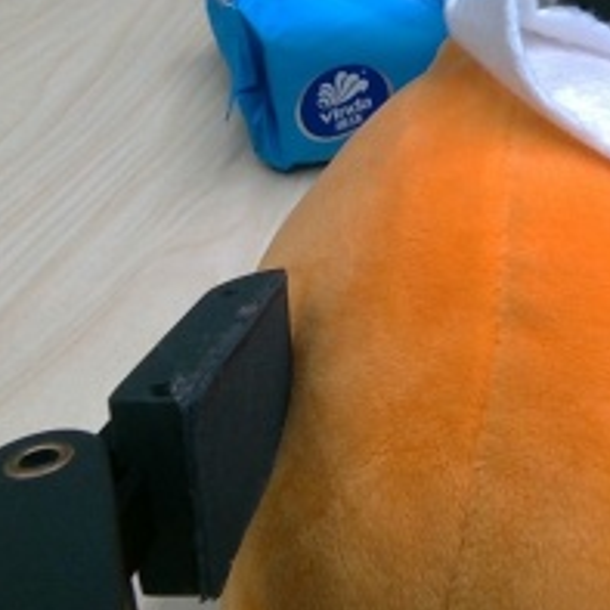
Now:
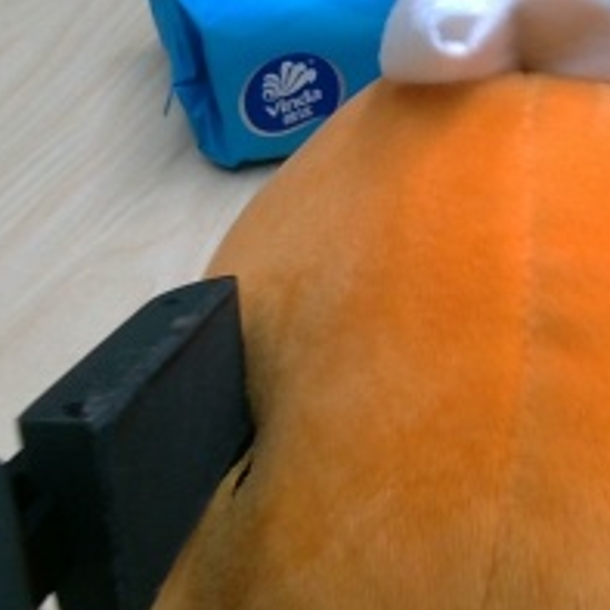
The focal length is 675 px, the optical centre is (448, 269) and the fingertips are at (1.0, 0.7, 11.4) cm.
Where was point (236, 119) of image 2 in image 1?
[292, 125]
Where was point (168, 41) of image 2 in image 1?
[229, 51]
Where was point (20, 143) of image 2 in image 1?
[88, 144]
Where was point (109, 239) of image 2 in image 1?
[174, 236]
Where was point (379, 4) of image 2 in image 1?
[429, 19]
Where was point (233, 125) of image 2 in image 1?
[289, 130]
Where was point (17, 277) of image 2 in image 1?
[92, 269]
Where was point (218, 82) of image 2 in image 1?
[276, 90]
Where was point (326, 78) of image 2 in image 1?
[377, 88]
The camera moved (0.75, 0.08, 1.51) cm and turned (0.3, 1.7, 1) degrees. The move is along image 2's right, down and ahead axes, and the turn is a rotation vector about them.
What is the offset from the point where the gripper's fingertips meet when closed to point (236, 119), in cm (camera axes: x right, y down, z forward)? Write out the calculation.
Same point in image 1: (292, 125)
Lens distortion: small
Without the rotation = (292, 125) rotated by (-0.3, -1.7, -1) degrees = (268, 131)
Disparity in x = 268 − 236 = 32 px
Pixels from centre = 268 − 448 = -180 px
Depth = (focal length × move right − pixels from centre × move ahead) ÷ disparity = (675 × 0.75 − (-180) × 1.51) ÷ 32 = (506.25 − (-271.8)) ÷ 32 = 778.05 ÷ 32 = 24.3 cm
Right of the camera = (x − centre x) × depth ÷ focal length = (236 − 448) × 24.3 ÷ 675 = -7.6 cm
Down from the camera = (y − centre y) × depth ÷ focal length = (119 − 269) × 24.3 ÷ 675 = -5.4 cm
From the fingertips = (right, down, depth) − fingertips = (-7.6, -5.4, 24.3) − (1.0, 0.7, 11.4) = (-8.6, -6.1, 12.9) cm
Would closing now pinch that exact spot? no
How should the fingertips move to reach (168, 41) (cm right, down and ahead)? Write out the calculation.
Same point in image 1: (229, 51)
Lens distortion: small
Without the rotation = (229, 51) rotated by (-0.3, -1.7, -1) degrees = (203, 57)
Disparity in x = 203 − 168 = 35 px
Pixels from centre = 203 − 448 = -245 px
Depth = (focal length × move right − pixels from centre × move ahead) ÷ disparity = (675 × 0.75 − (-245) × 1.51) ÷ 35 = (506.25 − (-369.95)) ÷ 35 = 876.2 ÷ 35 = 25.0 cm
Right of the camera = (x − centre x) × depth ÷ focal length = (168 − 448) × 25.0 ÷ 675 = -10.4 cm
Down from the camera = (y − centre y) × depth ÷ focal length = (41 − 269) × 25.0 ÷ 675 = -8.4 cm
From the fingertips = (right, down, depth) − fingertips = (-10.4, -8.4, 25.0) − (1.0, 0.7, 11.4) = (-11.4, -9.1, 13.6) cm
Would closing now pinch that exact spot? no
